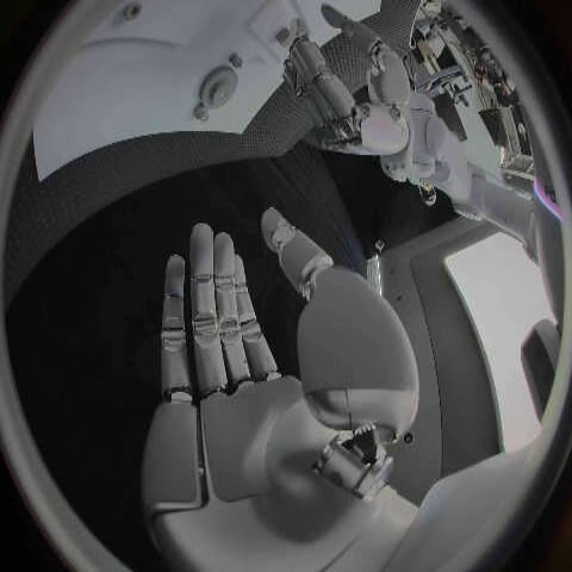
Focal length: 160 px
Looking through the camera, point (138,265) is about 1.1 ft away.
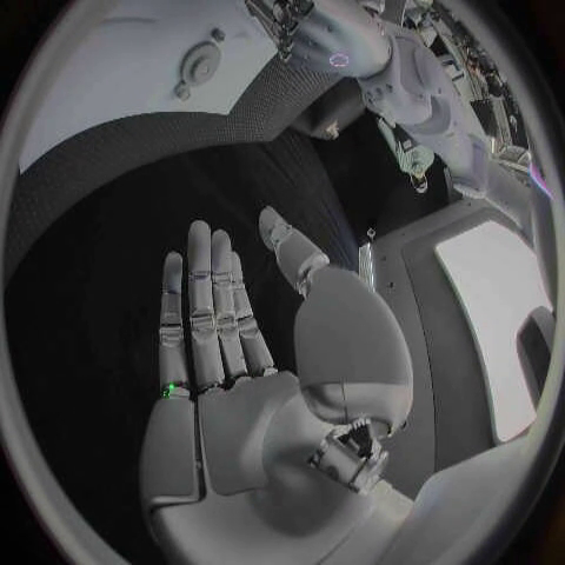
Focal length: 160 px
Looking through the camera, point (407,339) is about 3.9 ft away.
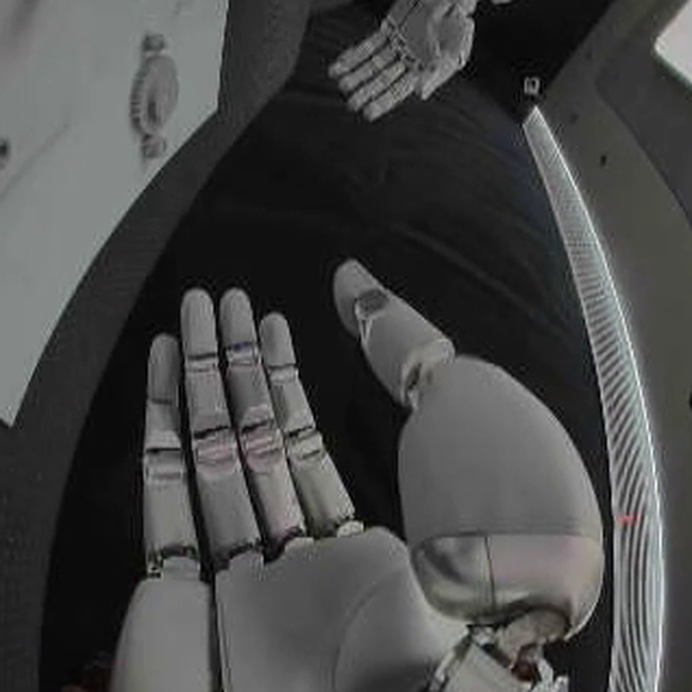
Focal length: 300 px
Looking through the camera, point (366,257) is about 2.8 ft away.
